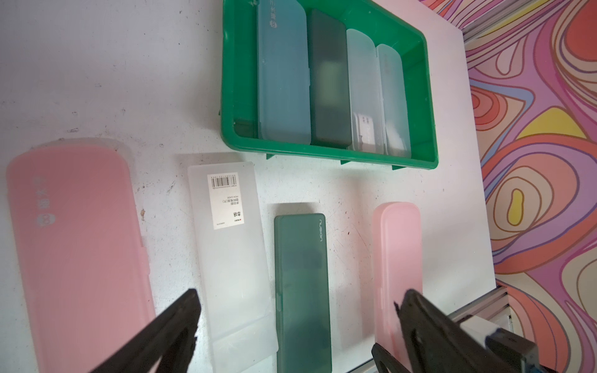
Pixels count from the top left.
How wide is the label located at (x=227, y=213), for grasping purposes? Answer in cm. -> 3.2 cm
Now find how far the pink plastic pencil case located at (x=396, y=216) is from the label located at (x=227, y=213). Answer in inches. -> 8.2 in
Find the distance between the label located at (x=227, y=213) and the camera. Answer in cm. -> 22.6 cm
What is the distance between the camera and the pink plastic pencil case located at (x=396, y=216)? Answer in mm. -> 269 mm
